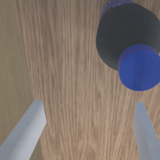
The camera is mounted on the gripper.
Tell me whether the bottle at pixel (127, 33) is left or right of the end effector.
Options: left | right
right

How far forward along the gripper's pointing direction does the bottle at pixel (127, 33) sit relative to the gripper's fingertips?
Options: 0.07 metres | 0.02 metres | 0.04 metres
0.04 metres

